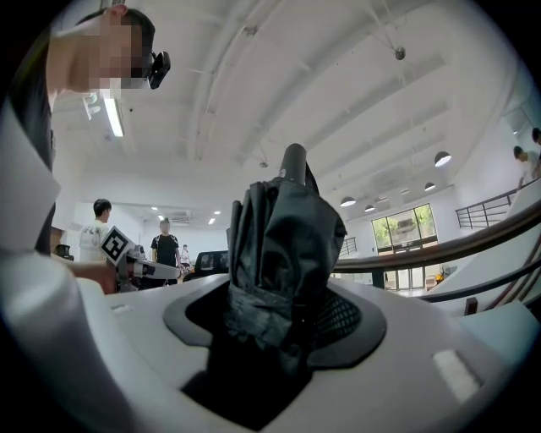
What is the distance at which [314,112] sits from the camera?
2.33 meters

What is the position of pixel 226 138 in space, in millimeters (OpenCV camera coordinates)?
(-1087, -1739, 2622)

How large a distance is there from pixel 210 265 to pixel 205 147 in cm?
284.7

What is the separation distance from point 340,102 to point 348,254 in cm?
647.3

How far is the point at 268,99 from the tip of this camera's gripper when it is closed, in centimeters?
284.3

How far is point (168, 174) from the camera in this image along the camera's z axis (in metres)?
2.40

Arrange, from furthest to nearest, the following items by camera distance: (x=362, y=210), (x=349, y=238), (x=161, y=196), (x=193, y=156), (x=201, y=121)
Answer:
(x=349, y=238), (x=362, y=210), (x=193, y=156), (x=161, y=196), (x=201, y=121)

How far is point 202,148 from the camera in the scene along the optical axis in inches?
98.54

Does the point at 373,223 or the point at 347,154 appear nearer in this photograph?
the point at 347,154

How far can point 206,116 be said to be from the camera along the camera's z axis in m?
1.80

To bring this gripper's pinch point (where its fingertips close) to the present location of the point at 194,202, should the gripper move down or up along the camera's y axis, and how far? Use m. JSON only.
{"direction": "up", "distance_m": 0.292}

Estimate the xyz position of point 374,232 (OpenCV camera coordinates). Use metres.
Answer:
(5.308, 1.057, 5.608)

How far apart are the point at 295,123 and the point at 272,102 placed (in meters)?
0.80

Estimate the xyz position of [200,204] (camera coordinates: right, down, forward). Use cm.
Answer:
(-169.9, -20.2, 272.7)

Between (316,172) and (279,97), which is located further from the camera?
(316,172)

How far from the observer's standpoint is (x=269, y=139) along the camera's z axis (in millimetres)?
2962

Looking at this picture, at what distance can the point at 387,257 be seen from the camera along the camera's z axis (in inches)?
18.00

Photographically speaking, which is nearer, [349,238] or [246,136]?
[246,136]

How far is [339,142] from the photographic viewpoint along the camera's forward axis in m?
3.12

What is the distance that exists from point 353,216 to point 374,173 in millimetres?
2596

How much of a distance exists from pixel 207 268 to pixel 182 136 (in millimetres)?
2821

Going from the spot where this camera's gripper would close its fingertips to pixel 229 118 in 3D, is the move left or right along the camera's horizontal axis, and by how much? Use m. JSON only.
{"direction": "left", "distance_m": 0.884}

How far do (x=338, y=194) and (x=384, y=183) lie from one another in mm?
2134

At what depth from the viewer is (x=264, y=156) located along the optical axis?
3400mm

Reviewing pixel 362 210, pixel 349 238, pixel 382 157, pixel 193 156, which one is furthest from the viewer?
pixel 349 238

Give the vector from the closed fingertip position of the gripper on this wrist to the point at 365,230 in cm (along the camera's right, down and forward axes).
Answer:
(485.7, 87.6, 573.2)

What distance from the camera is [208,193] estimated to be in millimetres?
2886
